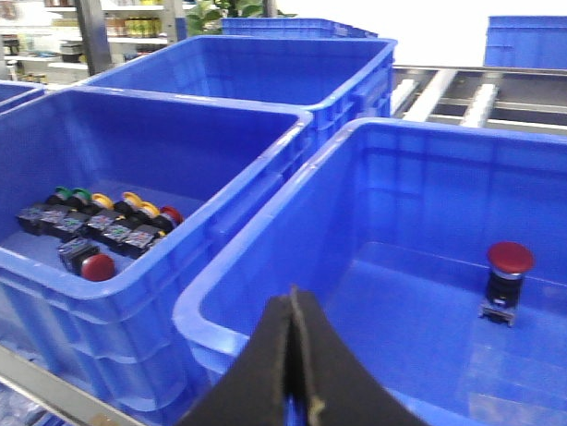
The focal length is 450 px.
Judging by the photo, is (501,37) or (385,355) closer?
(385,355)

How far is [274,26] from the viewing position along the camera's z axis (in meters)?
1.589

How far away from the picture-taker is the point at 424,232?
0.521 metres

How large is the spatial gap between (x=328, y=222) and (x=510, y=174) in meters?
0.179

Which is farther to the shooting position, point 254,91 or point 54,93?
point 254,91

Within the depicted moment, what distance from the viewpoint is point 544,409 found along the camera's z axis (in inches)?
14.74

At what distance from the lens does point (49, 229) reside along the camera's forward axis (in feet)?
2.081

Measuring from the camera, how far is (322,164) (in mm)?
418

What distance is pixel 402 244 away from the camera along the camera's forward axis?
1.790ft

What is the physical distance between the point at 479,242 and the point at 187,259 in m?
0.317

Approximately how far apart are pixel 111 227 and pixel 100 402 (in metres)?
0.267

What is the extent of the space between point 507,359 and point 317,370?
402mm

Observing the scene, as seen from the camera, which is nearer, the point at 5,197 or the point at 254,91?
the point at 5,197

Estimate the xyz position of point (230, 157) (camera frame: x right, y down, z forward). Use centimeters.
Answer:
(-7.1, -7.4, 60.4)

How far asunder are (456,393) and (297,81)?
2.065 feet

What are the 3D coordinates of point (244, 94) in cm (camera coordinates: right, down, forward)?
(-8.1, -24.5, 93.8)

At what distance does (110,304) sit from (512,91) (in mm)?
1000

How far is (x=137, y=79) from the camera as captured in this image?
31.64 inches

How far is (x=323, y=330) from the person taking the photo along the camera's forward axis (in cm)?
9.3

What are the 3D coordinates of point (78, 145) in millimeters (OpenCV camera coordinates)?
(-324, -107, 723)

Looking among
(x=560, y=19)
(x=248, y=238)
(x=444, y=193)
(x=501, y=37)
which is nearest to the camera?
(x=248, y=238)

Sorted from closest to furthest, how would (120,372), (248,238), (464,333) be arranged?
(248,238) < (120,372) < (464,333)

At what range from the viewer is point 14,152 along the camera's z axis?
0.640 meters
